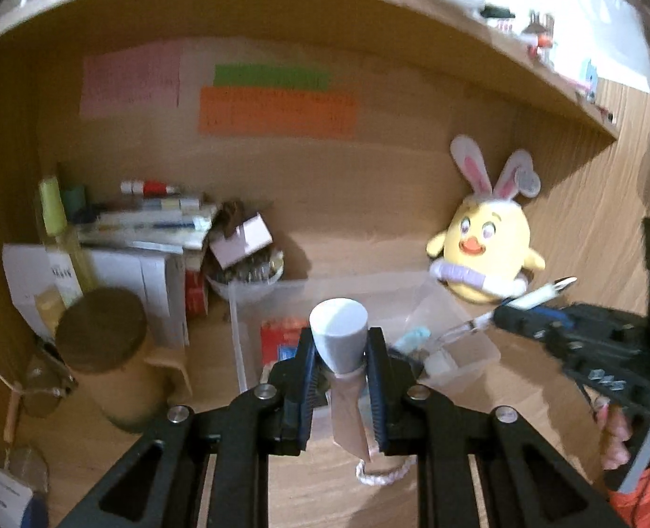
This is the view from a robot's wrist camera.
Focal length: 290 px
**Question:** Please give distance of the spot at column 579, row 150 from the spot at column 424, row 114. Give it in inches.
**Answer:** 10.5 in

**Question:** Roughly how far is the spot at column 106, row 147 from the spot at column 375, row 75 in the actual scene in inches?
**Answer:** 14.7 in

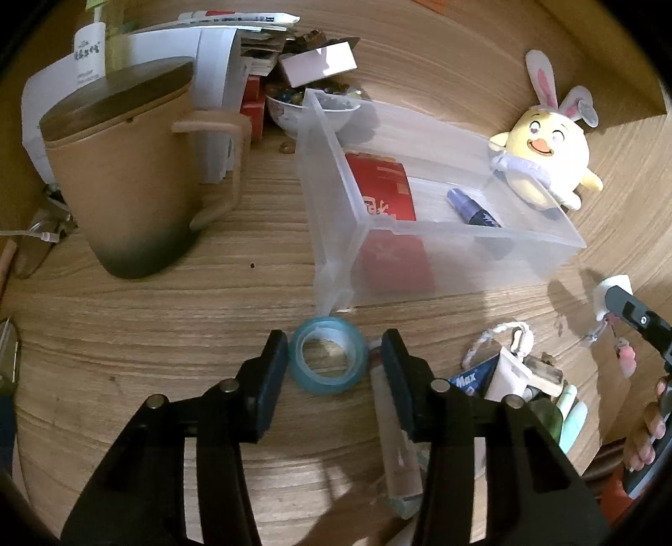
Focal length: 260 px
**Question:** Please give distance of the spot at column 526, row 395 from the spot at column 417, row 189. Give it in inches.
**Answer:** 8.7 in

**Question:** Roughly how far is the spot at column 541, row 166 from the spot at column 384, row 476 in the actual scene in inches?
**Answer:** 16.2 in

